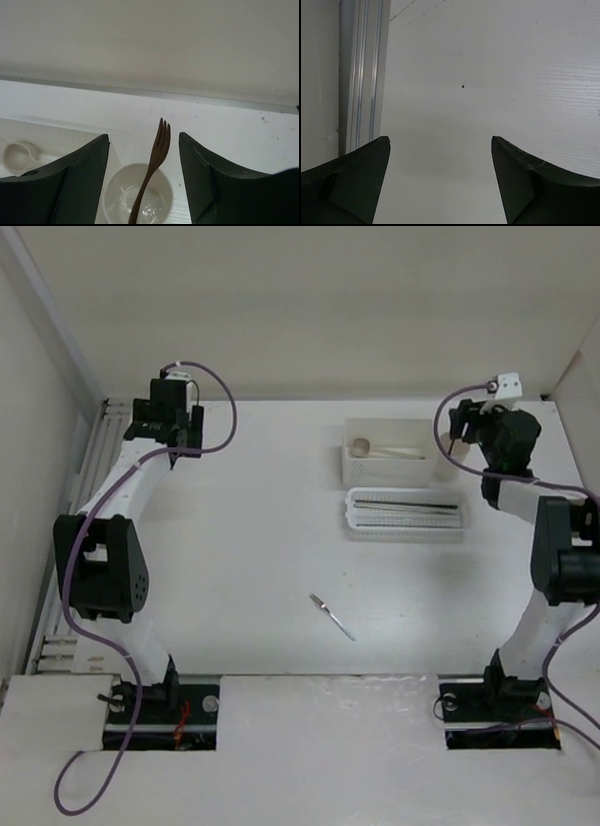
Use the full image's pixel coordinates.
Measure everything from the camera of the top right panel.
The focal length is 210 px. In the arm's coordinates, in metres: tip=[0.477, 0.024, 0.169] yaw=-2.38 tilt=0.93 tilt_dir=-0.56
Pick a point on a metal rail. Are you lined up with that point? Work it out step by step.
Metal rail: pixel (364, 68)
Going straight down, the gripper lands at: (475, 129)
Gap right in the picture ~ -0.201 m
Gap up in the picture ~ 0.106 m
Picture right, in the arm's axes = (cos(yaw), sin(yaw)) = (cos(-2.38), sin(-2.38)) = (-0.724, -0.690)
Picture up, in the arm's axes = (-sin(yaw), cos(yaw)) = (0.690, -0.724)
Move = gap right * picture right + gap up * picture up = -0.201 * (-0.724, -0.690) + 0.106 * (0.690, -0.724) = (0.219, 0.062) m
New position = tip + move = (0.477, 0.024) + (0.219, 0.062) = (0.696, 0.086) m
Distance to move = sqrt(0.219**2 + 0.062**2) = 0.228 m
Lined up (within 0.02 m)? 0.228 >= 0.02, so no
